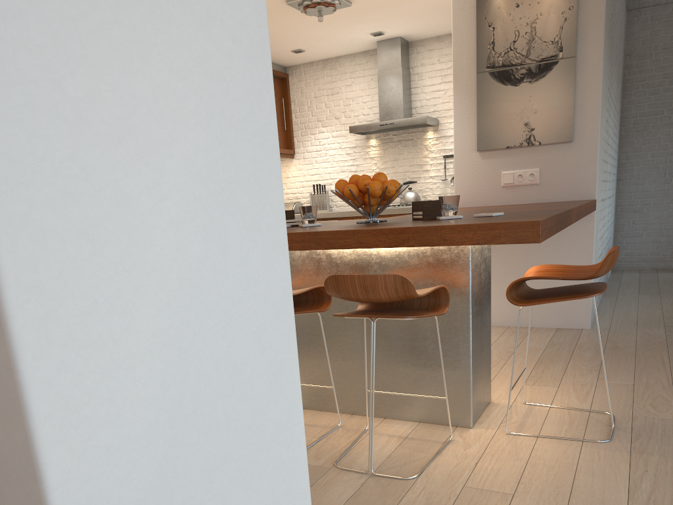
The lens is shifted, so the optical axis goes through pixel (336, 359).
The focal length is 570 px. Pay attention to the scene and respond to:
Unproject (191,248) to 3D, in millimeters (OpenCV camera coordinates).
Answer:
(-168, -129, 664)

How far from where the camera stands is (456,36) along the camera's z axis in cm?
409

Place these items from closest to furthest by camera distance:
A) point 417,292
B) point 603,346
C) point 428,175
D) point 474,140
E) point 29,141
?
1. point 29,141
2. point 417,292
3. point 603,346
4. point 474,140
5. point 428,175

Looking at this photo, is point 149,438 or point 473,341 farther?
point 473,341

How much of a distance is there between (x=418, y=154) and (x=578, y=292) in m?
5.35

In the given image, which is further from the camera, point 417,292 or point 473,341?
point 473,341

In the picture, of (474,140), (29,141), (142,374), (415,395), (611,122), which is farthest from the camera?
(611,122)

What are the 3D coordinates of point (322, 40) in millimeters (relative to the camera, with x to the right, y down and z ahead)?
(-161, -3628, 6522)

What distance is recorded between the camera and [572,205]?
305cm

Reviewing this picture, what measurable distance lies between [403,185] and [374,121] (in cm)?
107

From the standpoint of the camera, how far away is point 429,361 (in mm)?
2581

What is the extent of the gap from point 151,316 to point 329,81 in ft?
25.2

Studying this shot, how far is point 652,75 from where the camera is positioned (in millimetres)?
6340

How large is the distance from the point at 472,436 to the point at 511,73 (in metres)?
2.82

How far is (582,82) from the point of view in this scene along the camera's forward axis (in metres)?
3.82

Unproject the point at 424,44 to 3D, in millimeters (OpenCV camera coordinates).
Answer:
(1037, -3721, 6773)

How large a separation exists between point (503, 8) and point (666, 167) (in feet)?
12.1

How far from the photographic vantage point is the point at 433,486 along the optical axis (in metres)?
2.09

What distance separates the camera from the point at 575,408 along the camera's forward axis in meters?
2.73

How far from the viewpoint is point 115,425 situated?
582 millimetres

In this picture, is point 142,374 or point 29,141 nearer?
point 29,141

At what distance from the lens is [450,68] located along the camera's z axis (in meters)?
6.71

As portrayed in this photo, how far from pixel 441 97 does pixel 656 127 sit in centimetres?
243
